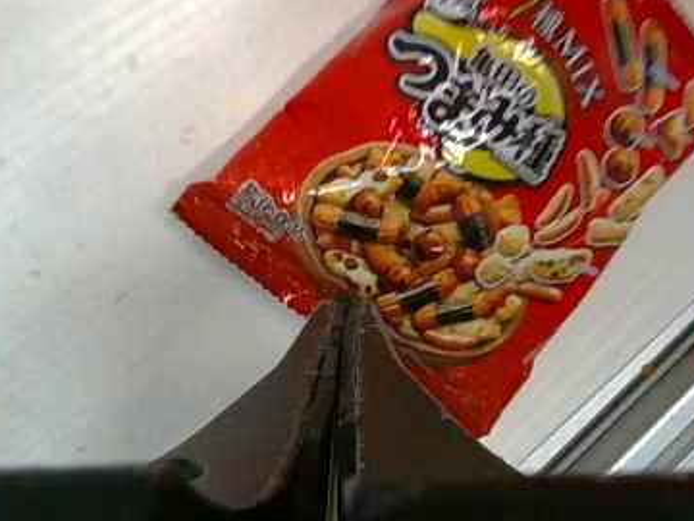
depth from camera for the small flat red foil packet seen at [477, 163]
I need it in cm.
approx. 20.8 cm
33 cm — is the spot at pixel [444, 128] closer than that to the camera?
yes
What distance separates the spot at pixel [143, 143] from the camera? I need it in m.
approx. 0.213 m
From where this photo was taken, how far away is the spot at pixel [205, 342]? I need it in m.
approx. 0.224 m
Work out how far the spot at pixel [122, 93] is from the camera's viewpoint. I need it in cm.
approx. 21.0 cm
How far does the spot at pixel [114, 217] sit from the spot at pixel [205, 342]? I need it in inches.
approx. 1.7 in
